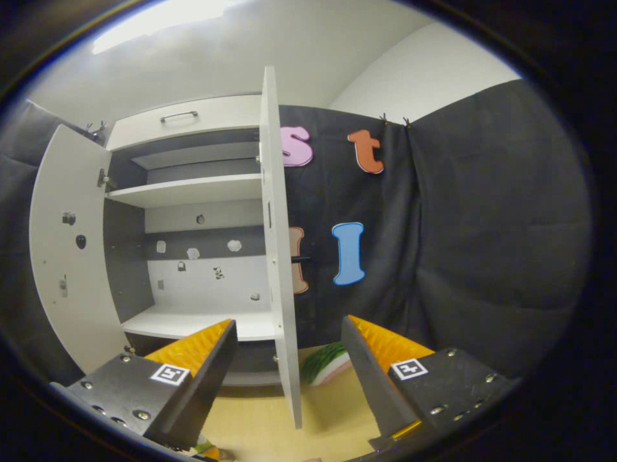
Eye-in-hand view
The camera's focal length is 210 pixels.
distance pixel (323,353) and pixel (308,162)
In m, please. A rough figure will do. 0.92 m
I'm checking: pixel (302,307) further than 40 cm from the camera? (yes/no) Yes
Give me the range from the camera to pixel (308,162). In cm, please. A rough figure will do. 86 cm
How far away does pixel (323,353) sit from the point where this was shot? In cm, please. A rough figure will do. 70 cm
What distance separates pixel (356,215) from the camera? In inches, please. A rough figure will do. 36 in
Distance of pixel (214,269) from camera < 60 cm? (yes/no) No
